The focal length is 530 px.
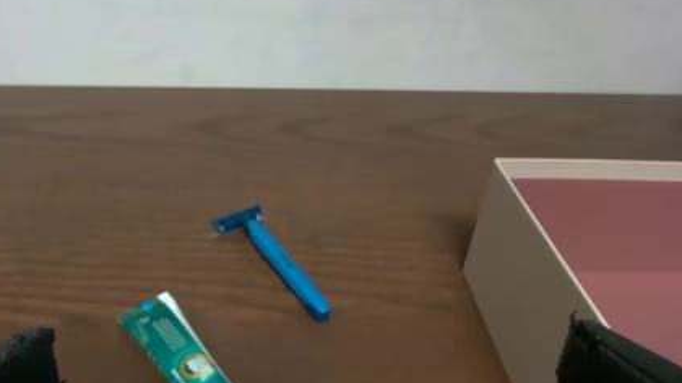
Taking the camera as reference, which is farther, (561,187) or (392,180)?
(392,180)

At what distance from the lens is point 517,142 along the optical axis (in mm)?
554

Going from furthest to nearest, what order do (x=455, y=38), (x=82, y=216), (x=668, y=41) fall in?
(x=668, y=41), (x=455, y=38), (x=82, y=216)

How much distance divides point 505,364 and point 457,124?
0.314m

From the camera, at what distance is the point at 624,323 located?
1.151 feet

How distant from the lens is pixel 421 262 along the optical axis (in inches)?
15.12

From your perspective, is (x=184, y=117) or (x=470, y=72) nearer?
(x=184, y=117)

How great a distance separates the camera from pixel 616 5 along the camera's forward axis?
617mm

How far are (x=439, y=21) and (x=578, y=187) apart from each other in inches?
12.49

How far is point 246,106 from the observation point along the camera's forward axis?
0.569 meters

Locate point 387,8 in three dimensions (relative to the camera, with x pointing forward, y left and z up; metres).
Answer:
(0.578, -0.050, 0.202)

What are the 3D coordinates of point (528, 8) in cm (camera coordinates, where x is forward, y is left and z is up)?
(60.3, -21.1, 20.7)

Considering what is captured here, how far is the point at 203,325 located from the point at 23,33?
420 millimetres

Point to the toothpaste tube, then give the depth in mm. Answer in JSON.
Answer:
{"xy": [195, 378], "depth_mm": 264}

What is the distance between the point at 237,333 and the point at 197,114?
0.966 ft

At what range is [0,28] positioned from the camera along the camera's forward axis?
524 millimetres

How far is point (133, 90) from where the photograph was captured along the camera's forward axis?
0.576 m

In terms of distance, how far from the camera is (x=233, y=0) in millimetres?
546
